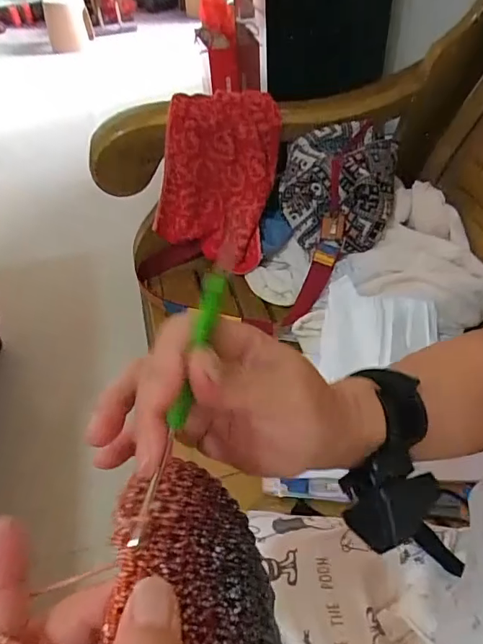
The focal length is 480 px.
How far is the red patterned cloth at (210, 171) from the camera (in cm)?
82.2
